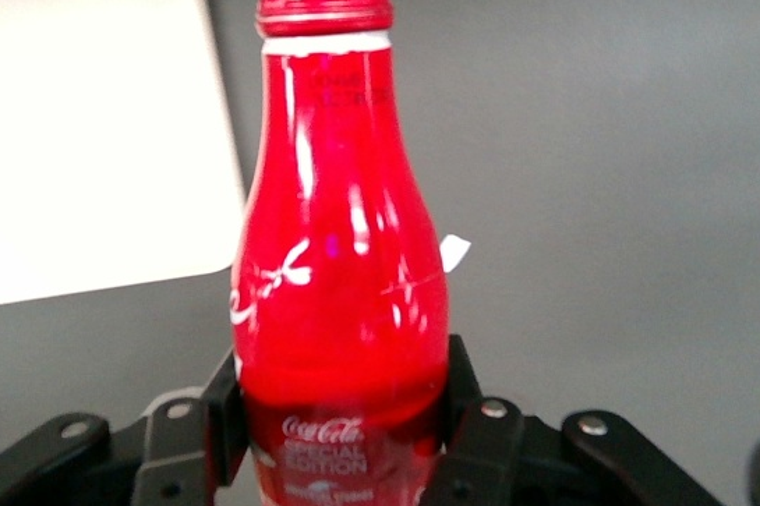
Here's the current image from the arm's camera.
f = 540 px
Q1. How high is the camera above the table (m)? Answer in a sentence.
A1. The camera is at 0.413 meters.

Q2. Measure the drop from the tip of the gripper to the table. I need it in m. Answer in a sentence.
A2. I'd estimate 0.267 meters.

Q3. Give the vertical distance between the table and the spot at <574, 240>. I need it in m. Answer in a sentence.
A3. Its height is 0.000 meters.

